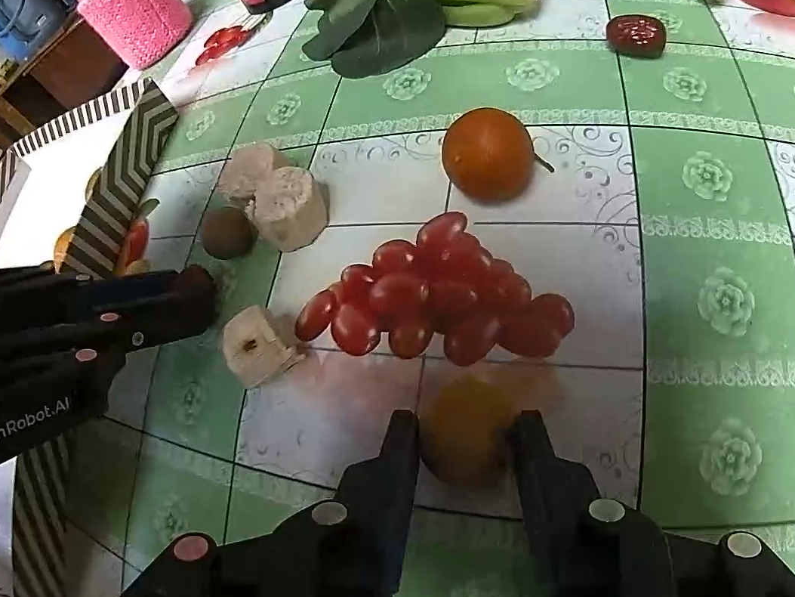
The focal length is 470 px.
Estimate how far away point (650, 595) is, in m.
0.054
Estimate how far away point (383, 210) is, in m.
0.172
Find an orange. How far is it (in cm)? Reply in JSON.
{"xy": [486, 147], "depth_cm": 13.9}
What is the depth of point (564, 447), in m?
0.126
